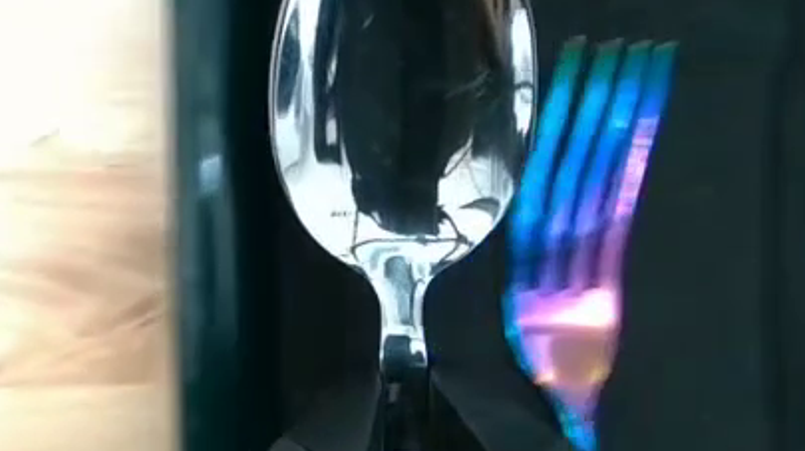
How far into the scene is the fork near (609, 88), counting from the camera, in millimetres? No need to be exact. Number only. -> 134
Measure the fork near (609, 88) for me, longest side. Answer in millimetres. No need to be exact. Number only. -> 75
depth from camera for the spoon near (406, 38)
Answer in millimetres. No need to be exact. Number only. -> 91
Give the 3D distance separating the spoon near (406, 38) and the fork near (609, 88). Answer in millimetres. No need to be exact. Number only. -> 63
